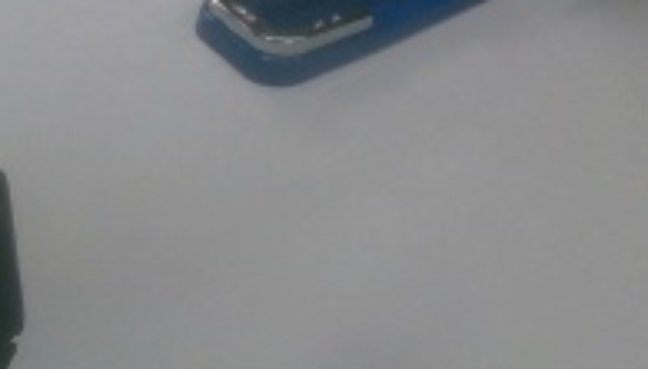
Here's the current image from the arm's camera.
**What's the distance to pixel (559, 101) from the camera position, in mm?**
267 millimetres

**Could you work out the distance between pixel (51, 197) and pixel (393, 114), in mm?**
117 millimetres

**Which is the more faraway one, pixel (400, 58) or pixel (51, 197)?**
Pixel (400, 58)

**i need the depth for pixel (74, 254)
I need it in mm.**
193 millimetres

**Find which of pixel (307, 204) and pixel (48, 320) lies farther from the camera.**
Pixel (307, 204)

